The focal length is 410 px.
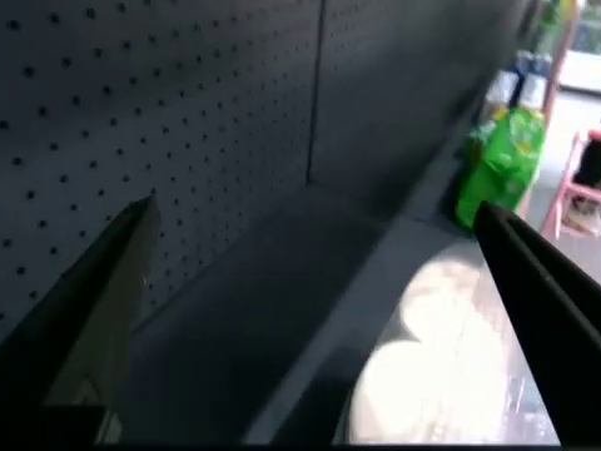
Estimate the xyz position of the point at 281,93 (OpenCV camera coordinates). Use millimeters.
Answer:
(-23, -153, 484)

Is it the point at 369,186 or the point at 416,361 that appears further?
the point at 369,186

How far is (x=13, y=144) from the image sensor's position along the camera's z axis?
0.828ft

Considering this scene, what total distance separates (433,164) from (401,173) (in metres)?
0.080

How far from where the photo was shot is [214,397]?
0.361 metres

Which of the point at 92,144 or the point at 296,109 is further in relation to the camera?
the point at 296,109

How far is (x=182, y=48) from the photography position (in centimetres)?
33.9

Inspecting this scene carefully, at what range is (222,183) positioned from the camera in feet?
1.468

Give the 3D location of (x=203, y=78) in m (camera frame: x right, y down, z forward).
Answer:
(-0.087, -0.131, 0.371)

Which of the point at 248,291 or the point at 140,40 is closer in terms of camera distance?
the point at 140,40

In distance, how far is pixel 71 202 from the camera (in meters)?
0.299

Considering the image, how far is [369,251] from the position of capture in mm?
527

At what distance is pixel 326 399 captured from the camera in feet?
1.197

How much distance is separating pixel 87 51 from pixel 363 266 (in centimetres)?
35.5

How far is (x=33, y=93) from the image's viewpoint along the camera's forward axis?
0.828 ft

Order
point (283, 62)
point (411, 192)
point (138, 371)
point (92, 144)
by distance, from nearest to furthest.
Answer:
point (92, 144) < point (138, 371) < point (283, 62) < point (411, 192)

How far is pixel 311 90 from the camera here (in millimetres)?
541

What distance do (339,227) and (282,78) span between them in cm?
20.6

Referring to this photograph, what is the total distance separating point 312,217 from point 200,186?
0.200 meters

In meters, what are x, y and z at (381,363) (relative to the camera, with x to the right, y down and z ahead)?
(0.041, 0.070, 0.210)

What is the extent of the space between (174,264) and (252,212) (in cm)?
13.4

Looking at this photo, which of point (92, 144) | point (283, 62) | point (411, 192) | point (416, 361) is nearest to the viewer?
point (416, 361)

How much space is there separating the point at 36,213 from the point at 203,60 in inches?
7.35
